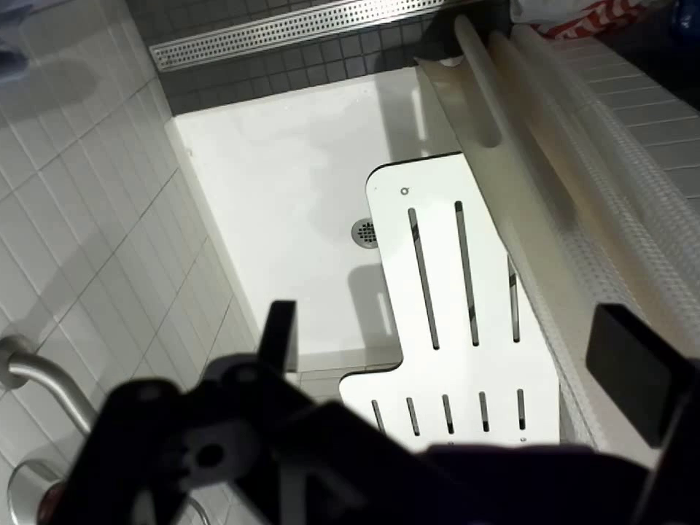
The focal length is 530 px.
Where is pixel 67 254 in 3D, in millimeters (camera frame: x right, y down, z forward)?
(-556, -15, 1047)

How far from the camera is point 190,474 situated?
11.1 cm

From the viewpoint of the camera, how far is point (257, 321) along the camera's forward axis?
2044 millimetres

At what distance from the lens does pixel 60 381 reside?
0.880 m

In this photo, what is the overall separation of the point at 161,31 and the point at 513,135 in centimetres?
112.9

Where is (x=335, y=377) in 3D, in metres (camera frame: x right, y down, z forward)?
(-0.053, 0.427, 1.988)

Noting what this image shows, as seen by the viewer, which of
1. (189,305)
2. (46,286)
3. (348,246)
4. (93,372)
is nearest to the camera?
(46,286)

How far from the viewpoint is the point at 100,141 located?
122.2cm

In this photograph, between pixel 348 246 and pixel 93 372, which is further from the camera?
pixel 348 246

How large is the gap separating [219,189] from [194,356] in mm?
553

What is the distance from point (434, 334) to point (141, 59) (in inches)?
42.86

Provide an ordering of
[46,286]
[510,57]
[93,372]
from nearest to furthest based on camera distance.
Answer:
[46,286] → [93,372] → [510,57]

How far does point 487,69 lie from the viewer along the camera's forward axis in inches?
41.65

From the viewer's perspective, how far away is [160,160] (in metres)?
1.502

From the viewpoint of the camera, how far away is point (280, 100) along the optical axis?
1.563 m

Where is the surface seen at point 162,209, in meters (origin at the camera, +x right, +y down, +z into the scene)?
(-0.514, -0.145, 1.465)

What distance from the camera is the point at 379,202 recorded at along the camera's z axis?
109.7 centimetres

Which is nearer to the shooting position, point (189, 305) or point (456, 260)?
point (456, 260)

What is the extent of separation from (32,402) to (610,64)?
1293 millimetres

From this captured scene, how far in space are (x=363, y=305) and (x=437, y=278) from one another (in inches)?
31.30

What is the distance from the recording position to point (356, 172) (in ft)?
5.477

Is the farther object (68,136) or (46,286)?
(68,136)

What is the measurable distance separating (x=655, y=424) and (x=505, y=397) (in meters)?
1.348
